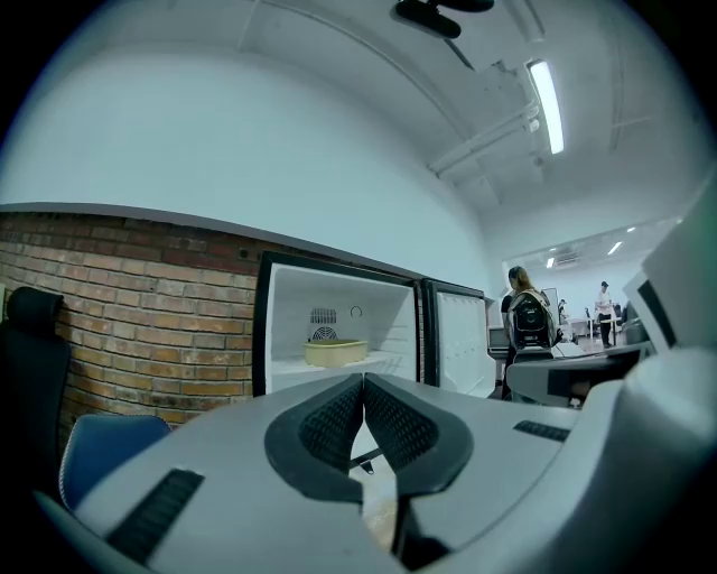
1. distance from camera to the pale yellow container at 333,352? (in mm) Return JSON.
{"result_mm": 374}
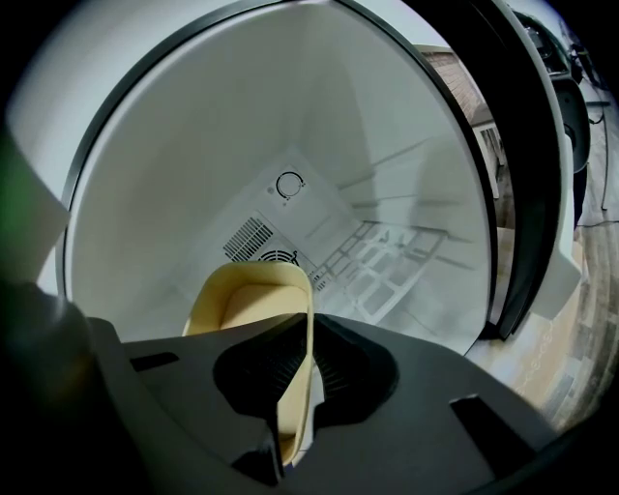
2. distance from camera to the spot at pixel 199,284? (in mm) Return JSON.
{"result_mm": 242}
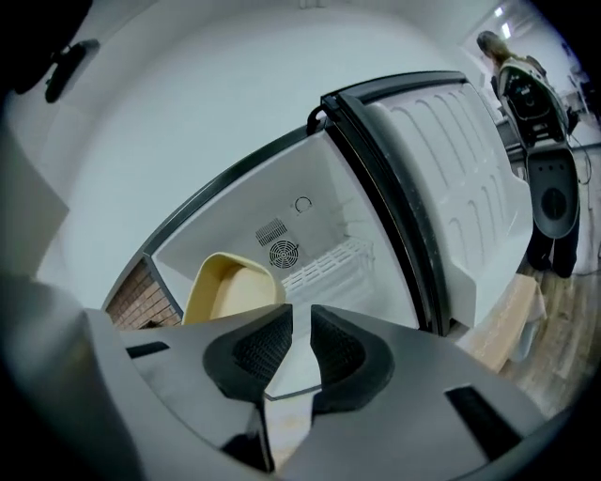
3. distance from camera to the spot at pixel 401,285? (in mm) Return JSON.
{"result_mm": 221}
